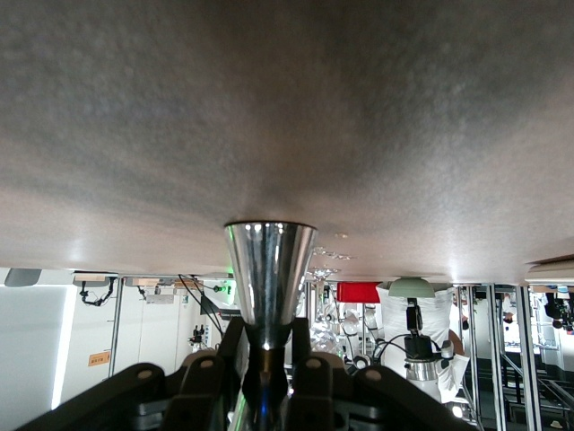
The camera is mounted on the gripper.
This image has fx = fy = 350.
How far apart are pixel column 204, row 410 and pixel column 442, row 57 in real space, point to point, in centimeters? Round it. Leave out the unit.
9

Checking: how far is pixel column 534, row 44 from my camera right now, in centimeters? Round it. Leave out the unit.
4

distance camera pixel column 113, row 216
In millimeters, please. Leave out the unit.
129

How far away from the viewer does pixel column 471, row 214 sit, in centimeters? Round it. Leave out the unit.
12

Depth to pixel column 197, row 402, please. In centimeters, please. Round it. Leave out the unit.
9

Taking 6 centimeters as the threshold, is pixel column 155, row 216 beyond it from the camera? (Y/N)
Y

